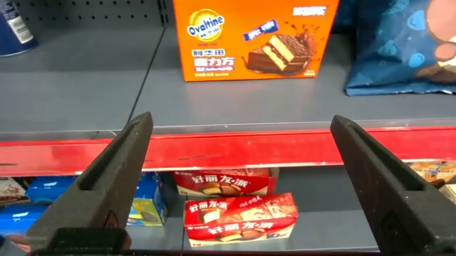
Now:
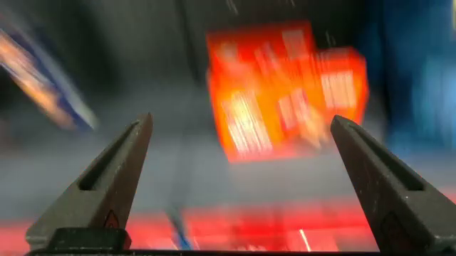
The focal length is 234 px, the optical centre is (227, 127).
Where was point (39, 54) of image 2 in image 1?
out of view
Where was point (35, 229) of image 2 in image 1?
on the gripper
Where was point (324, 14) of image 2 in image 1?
out of view
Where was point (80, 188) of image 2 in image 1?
on the gripper
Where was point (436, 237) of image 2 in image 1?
on the gripper
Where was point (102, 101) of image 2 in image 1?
[50, 33]
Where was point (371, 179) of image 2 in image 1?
on the gripper
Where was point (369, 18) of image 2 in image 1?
out of view
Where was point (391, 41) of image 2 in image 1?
out of view
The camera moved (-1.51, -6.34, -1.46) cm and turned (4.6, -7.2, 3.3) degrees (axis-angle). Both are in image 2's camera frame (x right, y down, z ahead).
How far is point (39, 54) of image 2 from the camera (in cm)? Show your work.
In image 1: out of view, so can't triangulate
Depth by eye ≈ 35.1 cm
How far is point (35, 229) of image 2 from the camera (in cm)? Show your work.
In image 1: it moves with the camera, so can't triangulate
Depth by eye ≈ 6.1 cm
